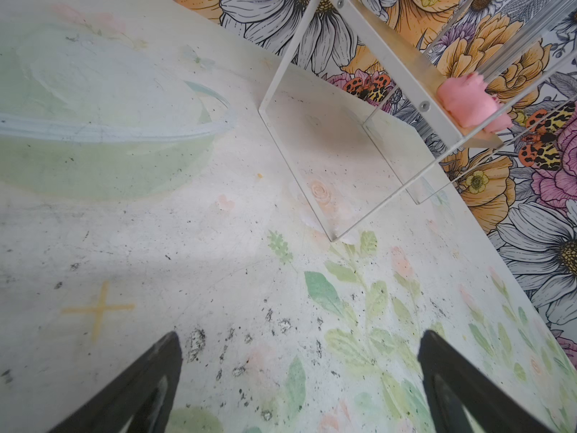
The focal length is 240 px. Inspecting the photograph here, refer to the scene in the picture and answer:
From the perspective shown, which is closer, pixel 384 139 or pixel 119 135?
pixel 119 135

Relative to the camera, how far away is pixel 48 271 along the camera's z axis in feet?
0.49

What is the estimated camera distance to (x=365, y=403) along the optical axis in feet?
0.68

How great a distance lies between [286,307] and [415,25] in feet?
2.10

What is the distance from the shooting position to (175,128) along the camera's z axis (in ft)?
0.82

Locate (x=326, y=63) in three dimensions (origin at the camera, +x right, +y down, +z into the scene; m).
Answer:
(0.089, -0.331, 0.546)

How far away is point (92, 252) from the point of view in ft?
0.54

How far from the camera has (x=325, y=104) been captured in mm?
484

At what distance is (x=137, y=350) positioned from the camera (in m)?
0.15

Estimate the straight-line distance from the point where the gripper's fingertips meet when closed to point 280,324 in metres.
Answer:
0.11

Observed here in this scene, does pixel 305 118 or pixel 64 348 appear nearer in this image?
pixel 64 348

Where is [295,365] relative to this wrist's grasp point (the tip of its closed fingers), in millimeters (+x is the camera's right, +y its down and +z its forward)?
(1, 60, 97)

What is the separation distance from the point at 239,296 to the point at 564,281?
2.580ft

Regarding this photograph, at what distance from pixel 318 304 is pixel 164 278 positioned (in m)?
0.13

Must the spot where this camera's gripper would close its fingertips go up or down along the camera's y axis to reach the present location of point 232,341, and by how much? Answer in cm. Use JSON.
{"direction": "down", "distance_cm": 3.5}

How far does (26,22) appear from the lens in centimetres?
22.3

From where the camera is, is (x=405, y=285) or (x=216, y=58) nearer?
(x=405, y=285)

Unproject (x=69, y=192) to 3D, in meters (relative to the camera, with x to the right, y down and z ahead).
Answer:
(-0.148, -0.015, 0.173)

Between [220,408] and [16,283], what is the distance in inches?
5.12

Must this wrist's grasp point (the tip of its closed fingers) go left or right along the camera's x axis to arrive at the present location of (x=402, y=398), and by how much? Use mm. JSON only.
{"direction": "right", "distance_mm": 104}

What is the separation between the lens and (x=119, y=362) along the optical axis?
0.474 ft

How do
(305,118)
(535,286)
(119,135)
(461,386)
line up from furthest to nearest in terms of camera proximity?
(535,286)
(305,118)
(119,135)
(461,386)

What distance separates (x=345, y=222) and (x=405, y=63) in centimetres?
17.8

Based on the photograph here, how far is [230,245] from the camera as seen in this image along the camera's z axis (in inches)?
8.51

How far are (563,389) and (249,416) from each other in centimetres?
58.7

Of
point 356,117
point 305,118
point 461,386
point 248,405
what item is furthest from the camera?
point 356,117

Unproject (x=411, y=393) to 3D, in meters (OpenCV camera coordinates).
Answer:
(0.121, 0.162, 0.237)
